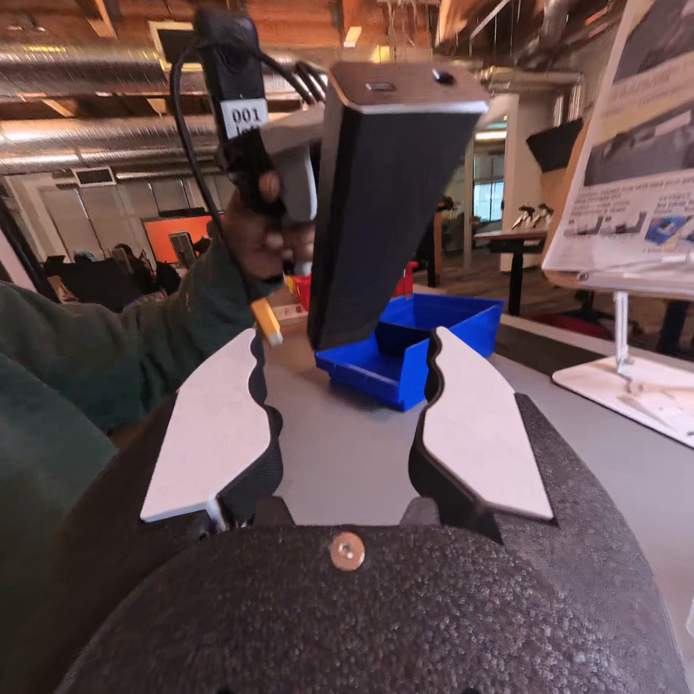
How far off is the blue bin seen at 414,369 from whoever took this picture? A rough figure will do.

It's roughly 16 in from the lens.

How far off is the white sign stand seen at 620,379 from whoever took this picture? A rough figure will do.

It's roughly 17 in from the lens.

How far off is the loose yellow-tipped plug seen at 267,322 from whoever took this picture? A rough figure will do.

It's roughly 7 in from the lens.

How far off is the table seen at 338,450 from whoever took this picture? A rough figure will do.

It's roughly 14 in from the lens.

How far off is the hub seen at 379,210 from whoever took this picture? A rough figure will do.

It's roughly 5 in from the lens.

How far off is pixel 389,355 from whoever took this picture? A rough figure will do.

It's roughly 24 in from the lens.

